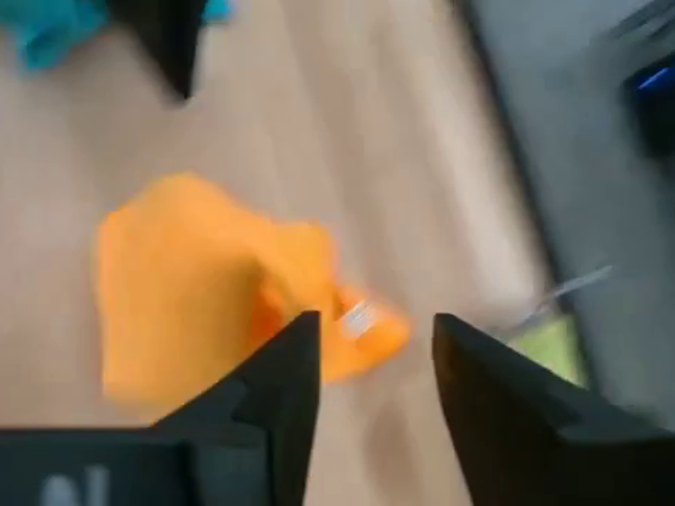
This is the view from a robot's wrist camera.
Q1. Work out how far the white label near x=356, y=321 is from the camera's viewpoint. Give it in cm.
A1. roughly 36.2 centimetres

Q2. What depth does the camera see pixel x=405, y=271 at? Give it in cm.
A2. roughly 42.1 centimetres

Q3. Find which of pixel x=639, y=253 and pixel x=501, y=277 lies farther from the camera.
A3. pixel x=639, y=253

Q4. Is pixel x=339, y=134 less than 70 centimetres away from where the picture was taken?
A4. yes

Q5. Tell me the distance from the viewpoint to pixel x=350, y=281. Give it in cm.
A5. roughly 38.9 centimetres

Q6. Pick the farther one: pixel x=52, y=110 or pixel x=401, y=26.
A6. pixel x=401, y=26

